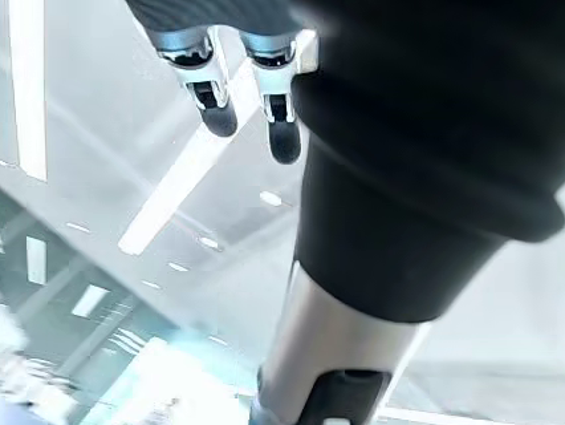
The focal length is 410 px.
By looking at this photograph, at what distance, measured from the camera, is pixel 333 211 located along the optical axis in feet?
0.226

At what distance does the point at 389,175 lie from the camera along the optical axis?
0.060 metres

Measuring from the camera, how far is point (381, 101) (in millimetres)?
57

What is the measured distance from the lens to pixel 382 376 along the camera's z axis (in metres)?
0.081

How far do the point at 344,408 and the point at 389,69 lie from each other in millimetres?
67

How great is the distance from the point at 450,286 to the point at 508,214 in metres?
0.017

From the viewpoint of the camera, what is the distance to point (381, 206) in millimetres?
65

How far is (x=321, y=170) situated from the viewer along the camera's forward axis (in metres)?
0.069

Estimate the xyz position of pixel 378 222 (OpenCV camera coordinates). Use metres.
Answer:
(0.016, 0.002, 0.066)

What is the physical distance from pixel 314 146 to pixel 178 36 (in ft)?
0.236

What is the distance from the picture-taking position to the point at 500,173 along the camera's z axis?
2.39 inches

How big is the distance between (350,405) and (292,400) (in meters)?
0.012

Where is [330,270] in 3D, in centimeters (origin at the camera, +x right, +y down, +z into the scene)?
(0.9, 1.0, 7.4)

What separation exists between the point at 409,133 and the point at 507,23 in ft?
0.053

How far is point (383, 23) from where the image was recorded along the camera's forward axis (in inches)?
2.12

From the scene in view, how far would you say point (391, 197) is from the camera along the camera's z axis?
2.47 inches

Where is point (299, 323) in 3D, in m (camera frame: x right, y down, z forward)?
(0.004, 0.023, 0.083)
